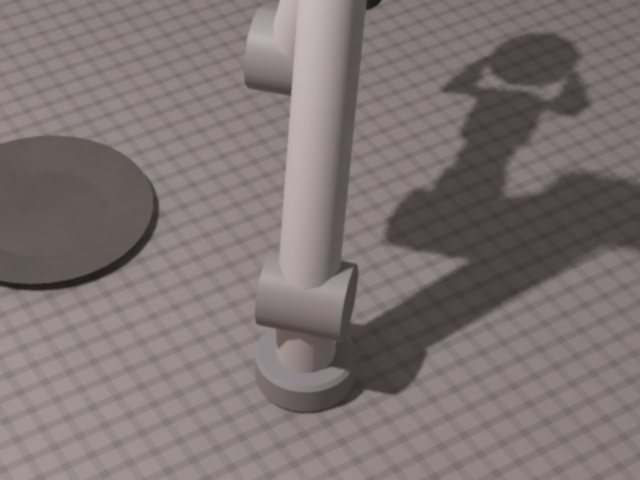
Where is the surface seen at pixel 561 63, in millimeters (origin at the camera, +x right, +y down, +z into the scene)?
(286, -209, 1886)

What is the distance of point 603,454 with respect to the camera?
145.7 cm

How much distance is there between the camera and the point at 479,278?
1619mm

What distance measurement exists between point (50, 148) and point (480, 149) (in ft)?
1.547

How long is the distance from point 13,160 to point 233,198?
24.2 centimetres

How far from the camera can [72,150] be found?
1.729 meters

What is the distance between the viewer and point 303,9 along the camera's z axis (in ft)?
4.188

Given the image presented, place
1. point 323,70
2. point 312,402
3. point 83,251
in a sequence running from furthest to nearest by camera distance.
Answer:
point 83,251 → point 312,402 → point 323,70

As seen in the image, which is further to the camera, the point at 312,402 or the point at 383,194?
the point at 383,194

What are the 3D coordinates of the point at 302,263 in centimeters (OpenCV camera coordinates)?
(-1.5, 2.1, 139.2)

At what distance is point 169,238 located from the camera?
165.0 cm

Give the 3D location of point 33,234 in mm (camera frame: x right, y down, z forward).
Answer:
(-295, -6, 1643)

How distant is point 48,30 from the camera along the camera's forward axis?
190.6 cm

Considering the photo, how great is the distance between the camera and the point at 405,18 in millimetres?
1943

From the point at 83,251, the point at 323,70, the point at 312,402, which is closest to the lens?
the point at 323,70

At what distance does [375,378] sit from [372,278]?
0.135 meters

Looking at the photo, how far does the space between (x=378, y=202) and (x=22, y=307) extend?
39.2cm

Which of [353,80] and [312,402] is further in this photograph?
[312,402]

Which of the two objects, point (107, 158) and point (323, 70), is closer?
point (323, 70)

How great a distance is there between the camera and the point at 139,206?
166.5cm

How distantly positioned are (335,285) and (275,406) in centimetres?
15.3

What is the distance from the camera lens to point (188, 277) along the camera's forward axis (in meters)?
1.609

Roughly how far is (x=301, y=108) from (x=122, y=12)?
0.678m
